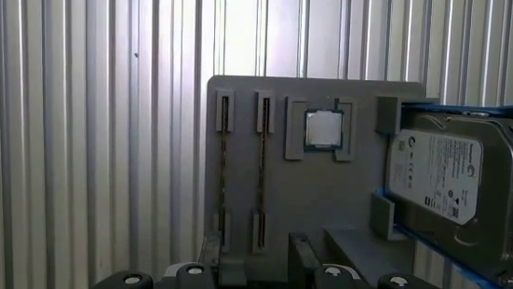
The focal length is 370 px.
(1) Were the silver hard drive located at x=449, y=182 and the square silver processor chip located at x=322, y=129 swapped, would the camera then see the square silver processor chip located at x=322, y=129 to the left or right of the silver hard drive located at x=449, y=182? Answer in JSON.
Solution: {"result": "right"}
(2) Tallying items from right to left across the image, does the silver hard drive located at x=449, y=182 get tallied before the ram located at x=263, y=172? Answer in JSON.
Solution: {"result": "yes"}
